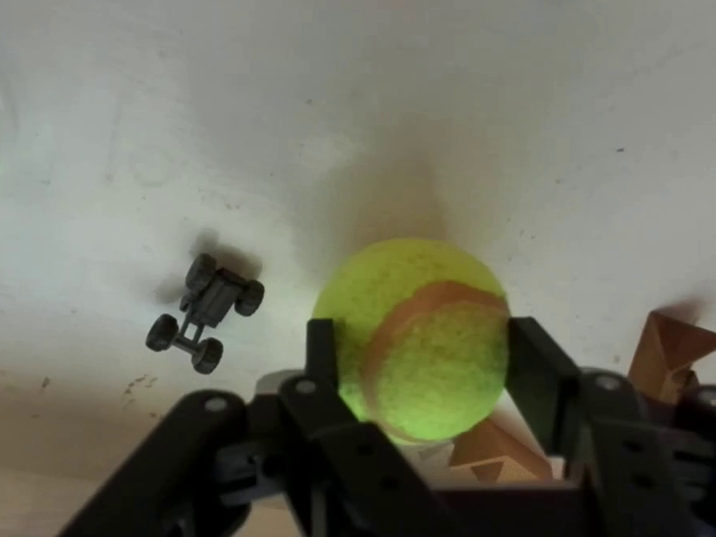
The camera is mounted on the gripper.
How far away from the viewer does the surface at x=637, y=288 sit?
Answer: It's roughly 0.23 m from the lens.
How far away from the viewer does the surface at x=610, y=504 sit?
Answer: It's roughly 0.08 m from the lens.
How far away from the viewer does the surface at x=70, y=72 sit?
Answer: It's roughly 0.16 m from the lens.
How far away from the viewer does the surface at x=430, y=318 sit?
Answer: It's roughly 0.15 m from the lens.
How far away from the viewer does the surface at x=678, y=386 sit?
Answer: It's roughly 0.24 m from the lens.
